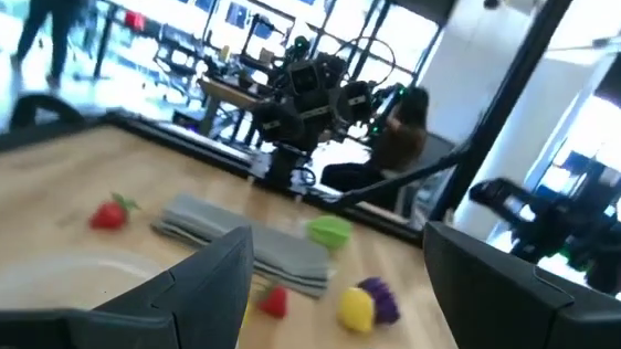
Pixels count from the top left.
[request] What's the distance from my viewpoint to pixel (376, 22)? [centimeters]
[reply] 410.6 centimeters
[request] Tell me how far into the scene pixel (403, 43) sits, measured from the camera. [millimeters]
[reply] 4224 millimeters
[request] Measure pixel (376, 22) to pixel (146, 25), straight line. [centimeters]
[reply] 260.7 centimeters
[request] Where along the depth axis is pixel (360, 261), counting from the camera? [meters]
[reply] 0.617 meters
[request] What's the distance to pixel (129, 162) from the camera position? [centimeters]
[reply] 60.0 centimeters
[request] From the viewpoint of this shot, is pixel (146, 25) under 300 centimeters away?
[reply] no
